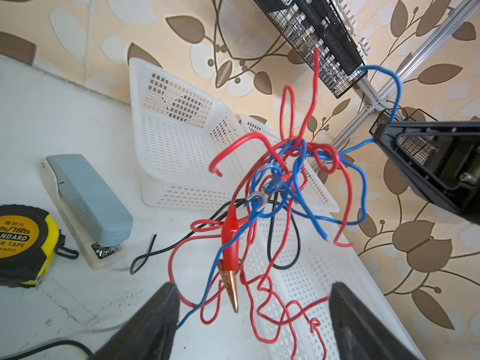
- If the photo were rotated 180 degrees, which side of the tape measure would the blue-grey stapler be on, left or right?
= left
- Wiping the photo from its right edge toward its left edge, which gets reached sooner, the blue-grey stapler or the tape measure?
= the blue-grey stapler
